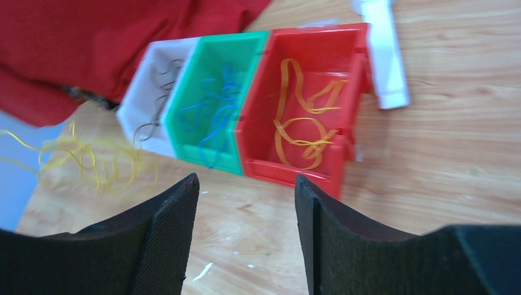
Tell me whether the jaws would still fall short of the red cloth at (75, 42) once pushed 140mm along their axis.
yes
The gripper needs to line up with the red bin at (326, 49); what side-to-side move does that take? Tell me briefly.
Probably 87mm to the right.
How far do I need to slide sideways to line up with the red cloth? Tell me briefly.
About 290mm to the left.
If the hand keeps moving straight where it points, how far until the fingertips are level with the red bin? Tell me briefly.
211mm.
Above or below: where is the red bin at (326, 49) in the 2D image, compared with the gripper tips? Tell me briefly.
The red bin at (326, 49) appears above the gripper tips in the 2D image.
